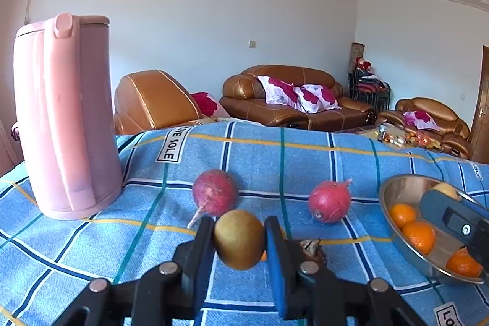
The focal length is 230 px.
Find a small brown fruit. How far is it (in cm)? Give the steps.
Location: (237, 232)
Edges: (239, 209), (239, 270)
Size in pixels = 270 - 209 = 61 px
True size ≈ 3.0 cm
Depth = focal length · true size / size in pixels = 230 · 3.0 / 61 = 11.3 cm
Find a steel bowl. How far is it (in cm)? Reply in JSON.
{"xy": [401, 189], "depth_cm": 29.5}
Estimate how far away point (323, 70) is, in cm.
349.3
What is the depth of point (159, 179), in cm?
30.0
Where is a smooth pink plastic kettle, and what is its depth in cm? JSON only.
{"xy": [61, 54], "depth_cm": 11.9}
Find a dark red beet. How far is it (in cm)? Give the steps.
Location: (331, 197)
Edges: (329, 180), (329, 223)
Size in pixels = 223 - 180 = 43 px
True size ≈ 4.8 cm
Depth = focal length · true size / size in pixels = 230 · 4.8 / 43 = 25.7 cm
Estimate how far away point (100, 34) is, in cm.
18.7
